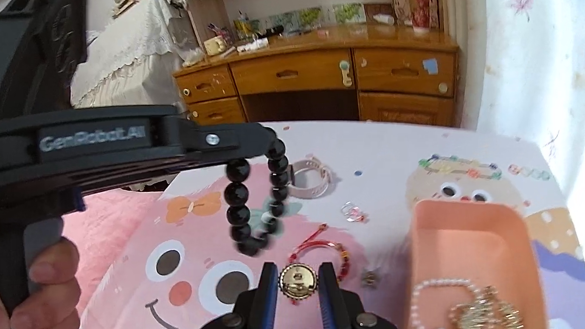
(1) If every pixel's y were replaced by height minus y, which side would the peach box @ (478, 242) land on, left or right?
Solution: Right.
(2) If the robot shifts sideways to the camera's left, does it go away from or toward the peach box @ (478, 242)?
Solution: Away from.
